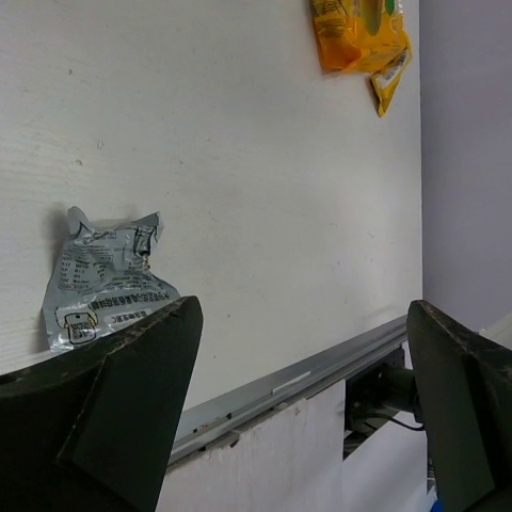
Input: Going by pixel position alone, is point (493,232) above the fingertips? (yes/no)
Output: yes
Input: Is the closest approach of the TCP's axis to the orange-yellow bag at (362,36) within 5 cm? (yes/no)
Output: no
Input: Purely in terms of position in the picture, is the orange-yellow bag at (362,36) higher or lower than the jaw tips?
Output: higher
